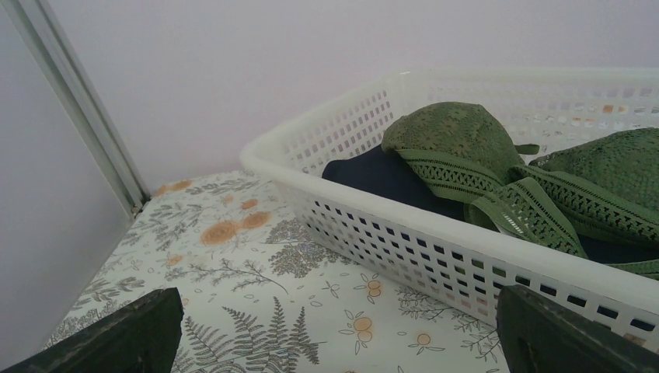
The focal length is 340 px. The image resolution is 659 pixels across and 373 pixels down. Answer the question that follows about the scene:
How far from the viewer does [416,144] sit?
25.0cm

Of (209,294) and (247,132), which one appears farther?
(247,132)

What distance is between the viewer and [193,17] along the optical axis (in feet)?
1.309

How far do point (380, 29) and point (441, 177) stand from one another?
0.265 metres

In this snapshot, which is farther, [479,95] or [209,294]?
[479,95]

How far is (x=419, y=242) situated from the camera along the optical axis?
0.193 m

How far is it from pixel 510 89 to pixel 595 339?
333mm

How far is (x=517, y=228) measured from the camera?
0.175m

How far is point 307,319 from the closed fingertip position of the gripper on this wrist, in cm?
16.9

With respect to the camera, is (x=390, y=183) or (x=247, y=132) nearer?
(x=390, y=183)

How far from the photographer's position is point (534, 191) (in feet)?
0.594

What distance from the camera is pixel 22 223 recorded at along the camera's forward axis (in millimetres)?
334

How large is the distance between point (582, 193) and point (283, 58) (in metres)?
0.358

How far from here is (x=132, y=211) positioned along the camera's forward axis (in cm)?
49.5

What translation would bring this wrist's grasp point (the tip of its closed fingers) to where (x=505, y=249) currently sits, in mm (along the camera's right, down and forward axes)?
(69, -8, 40)

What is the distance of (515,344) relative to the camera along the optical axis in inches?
3.34

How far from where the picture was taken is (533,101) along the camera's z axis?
0.327m

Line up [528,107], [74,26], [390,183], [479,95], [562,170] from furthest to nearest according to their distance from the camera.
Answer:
[74,26] > [479,95] > [528,107] > [390,183] > [562,170]

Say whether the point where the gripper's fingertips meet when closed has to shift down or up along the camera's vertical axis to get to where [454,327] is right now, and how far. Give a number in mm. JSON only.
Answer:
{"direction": "down", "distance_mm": 61}

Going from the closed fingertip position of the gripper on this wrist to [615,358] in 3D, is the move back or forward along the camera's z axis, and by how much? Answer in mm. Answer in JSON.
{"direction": "back", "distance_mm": 39}

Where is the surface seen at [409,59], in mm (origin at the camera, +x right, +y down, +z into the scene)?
(104, -166, 441)

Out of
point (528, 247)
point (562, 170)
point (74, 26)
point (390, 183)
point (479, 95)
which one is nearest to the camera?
point (528, 247)

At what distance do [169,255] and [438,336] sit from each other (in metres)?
0.272

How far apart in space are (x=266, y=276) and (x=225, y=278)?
0.129 ft

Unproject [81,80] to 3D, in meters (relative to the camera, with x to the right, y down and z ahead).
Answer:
(-0.316, -0.133, 0.422)

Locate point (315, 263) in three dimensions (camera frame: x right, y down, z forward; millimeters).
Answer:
(-14, 70, 300)

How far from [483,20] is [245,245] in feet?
1.301
